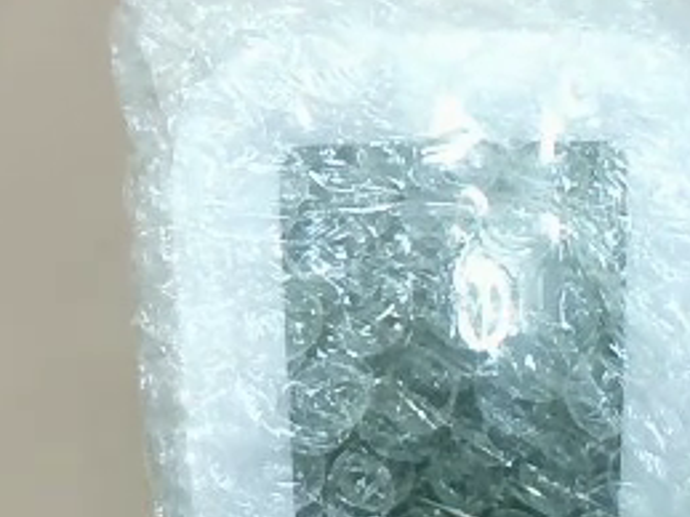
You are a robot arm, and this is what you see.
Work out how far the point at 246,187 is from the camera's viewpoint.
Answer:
Roughly 10.7 cm from the viewpoint.
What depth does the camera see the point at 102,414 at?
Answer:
I'd say 30.5 cm.
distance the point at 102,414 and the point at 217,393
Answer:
Somewhere around 20.9 cm.
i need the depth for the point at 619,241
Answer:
Somewhere near 10.3 cm.
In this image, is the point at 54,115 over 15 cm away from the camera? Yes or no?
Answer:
Yes
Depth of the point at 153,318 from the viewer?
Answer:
11.3 cm from the camera.
